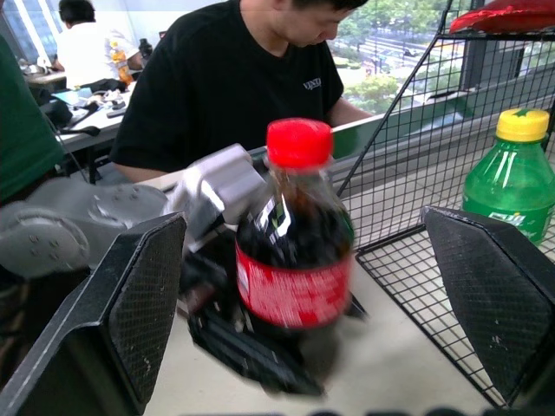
<question>In terms of width, is the red cap near (x=299, y=142) smaller than 7 cm?</question>
<answer>Yes.</answer>
<question>As seen in the frame, should the bottle be carried up or down to reach the red cap near (x=299, y=142)?</question>
<answer>Up.</answer>
